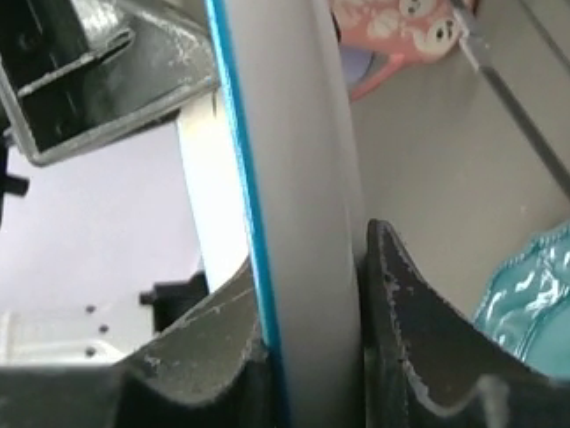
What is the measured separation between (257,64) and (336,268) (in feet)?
0.088

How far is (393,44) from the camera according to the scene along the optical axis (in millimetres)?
469

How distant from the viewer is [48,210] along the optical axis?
33.60 inches

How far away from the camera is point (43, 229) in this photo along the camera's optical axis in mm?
863

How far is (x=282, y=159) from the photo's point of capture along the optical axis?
0.081 meters

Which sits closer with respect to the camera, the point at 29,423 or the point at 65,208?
the point at 29,423

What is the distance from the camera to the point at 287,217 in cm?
8.2

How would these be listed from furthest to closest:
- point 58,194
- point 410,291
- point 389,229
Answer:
point 58,194
point 389,229
point 410,291

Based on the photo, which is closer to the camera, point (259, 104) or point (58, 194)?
point (259, 104)

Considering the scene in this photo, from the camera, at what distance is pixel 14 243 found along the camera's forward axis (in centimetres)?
86.4

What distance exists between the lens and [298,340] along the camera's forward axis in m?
0.086

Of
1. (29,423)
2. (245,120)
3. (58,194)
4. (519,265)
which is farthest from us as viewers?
(58,194)

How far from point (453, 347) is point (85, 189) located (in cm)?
81.7

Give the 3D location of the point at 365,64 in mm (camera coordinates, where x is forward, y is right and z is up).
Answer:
(523, 62, 116)

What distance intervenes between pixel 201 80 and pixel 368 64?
1.184 ft

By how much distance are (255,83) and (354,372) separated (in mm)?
39

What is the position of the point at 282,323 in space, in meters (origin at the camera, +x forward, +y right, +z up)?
(0.087, 0.000, -0.013)

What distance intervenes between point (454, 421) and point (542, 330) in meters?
0.372

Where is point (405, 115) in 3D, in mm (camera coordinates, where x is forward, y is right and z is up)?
(542, 97, 79)

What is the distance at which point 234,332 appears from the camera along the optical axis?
0.090m

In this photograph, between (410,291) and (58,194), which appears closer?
(410,291)

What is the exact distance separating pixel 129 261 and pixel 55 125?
0.712 meters

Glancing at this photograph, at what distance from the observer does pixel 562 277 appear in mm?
367
